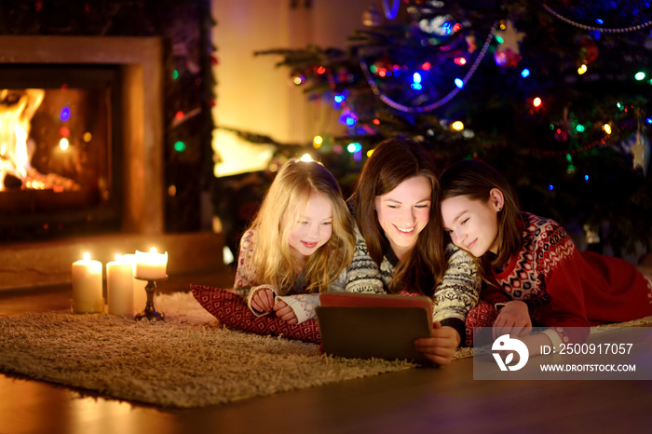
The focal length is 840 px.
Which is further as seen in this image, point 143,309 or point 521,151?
point 521,151

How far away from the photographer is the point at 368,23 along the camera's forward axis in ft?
16.3

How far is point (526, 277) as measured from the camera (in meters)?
2.46

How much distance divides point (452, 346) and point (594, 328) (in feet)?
2.28

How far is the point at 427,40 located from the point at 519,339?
2165 mm

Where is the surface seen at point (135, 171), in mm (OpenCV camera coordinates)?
(-956, -227, 4207)

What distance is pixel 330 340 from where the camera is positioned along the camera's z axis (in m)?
2.17

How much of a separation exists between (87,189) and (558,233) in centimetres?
256

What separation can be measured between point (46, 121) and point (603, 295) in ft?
8.81

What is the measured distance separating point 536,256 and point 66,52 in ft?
8.02

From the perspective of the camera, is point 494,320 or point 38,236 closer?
point 494,320

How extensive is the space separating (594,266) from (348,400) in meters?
1.24

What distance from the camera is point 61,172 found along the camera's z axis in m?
4.08

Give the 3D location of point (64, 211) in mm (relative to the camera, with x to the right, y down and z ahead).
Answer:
(-1270, -25, 4074)

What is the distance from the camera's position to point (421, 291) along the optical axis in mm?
2535

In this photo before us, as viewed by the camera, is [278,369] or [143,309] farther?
[143,309]

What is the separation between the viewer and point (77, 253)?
151 inches

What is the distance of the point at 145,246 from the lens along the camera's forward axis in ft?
13.4

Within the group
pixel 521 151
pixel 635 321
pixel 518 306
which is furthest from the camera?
pixel 521 151

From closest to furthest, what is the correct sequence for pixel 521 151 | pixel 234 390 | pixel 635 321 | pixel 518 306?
pixel 234 390 < pixel 518 306 < pixel 635 321 < pixel 521 151

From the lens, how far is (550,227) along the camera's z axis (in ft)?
8.07

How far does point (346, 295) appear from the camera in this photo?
2.08 metres

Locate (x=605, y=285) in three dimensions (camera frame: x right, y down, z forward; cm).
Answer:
(89, 22, 265)
